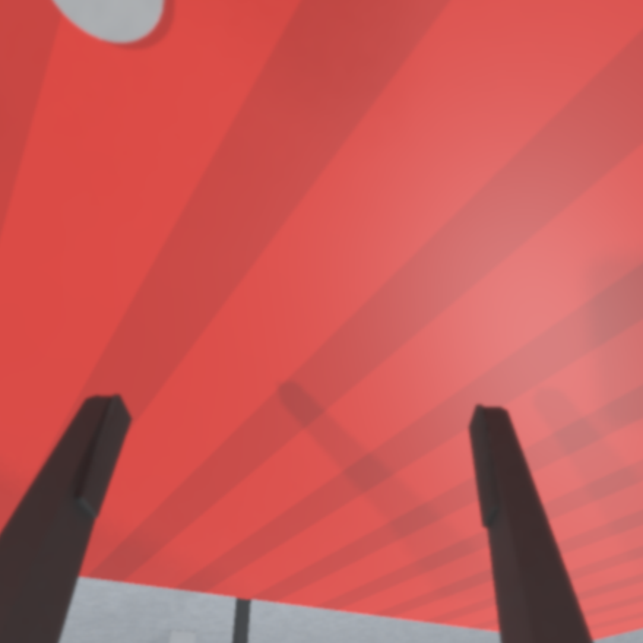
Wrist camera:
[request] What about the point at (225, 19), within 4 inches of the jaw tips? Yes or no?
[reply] yes
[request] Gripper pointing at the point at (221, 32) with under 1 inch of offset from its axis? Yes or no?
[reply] no
